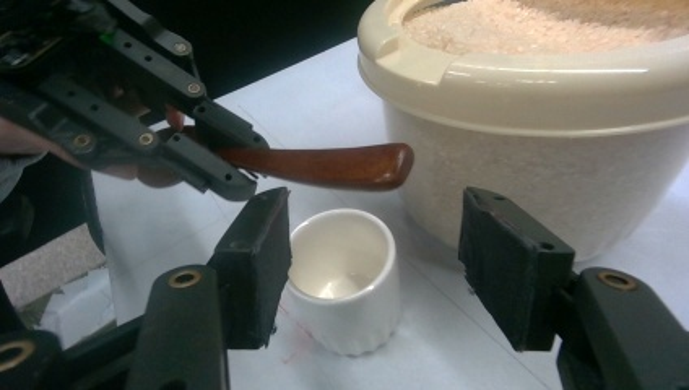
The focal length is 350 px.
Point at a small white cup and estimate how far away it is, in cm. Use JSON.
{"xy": [343, 285], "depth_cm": 24.5}
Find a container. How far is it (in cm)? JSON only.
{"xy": [556, 130], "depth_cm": 13.6}
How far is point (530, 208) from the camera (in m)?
0.178
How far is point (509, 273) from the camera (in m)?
0.078
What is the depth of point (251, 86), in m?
0.534
